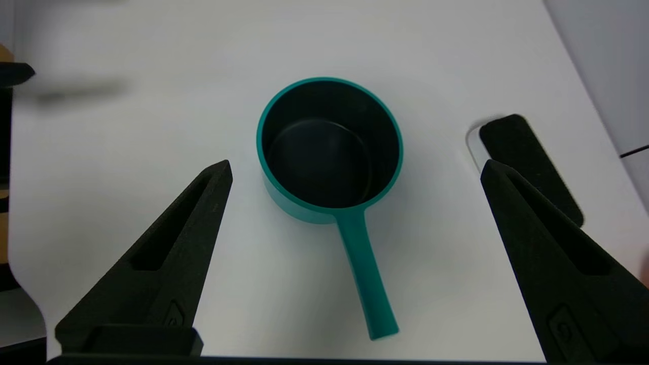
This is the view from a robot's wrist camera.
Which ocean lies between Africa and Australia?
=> The Indian Ocean
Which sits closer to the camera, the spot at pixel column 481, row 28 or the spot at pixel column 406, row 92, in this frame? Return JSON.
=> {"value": "spot at pixel column 406, row 92"}
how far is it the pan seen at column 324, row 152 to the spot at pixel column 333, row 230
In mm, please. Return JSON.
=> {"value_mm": 78}
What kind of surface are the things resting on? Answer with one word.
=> Table
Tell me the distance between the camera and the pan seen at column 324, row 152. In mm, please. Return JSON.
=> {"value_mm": 331}
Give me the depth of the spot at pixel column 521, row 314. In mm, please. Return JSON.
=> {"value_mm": 323}
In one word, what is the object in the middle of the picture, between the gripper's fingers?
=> Saucepan
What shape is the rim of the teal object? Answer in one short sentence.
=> The rim is round.
